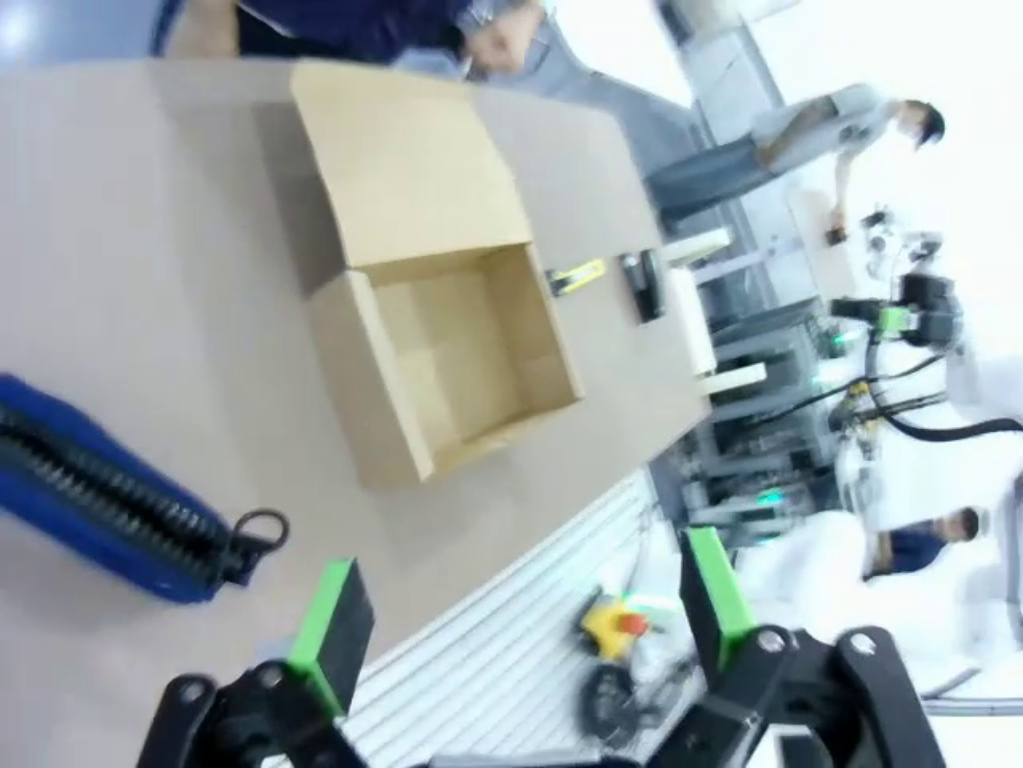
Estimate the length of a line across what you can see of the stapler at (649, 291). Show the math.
True size ≈ 11.0 cm
Edge pixels: (637, 255), (658, 317)
Size in pixels = sqrt((658 - 637)^2 + (317 - 255)^2) = 65 px
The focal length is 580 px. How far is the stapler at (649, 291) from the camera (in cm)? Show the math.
Distance = focal length * true size / size in pixels = 580 * 11.0 / 65 = 98.2 cm
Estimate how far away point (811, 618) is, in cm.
72.8
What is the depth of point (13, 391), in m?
0.241
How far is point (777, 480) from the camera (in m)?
2.537
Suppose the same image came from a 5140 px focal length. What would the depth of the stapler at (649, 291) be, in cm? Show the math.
Distance = focal length * true size / size in pixels = 5140 * 11.0 / 65 = 869.8 cm
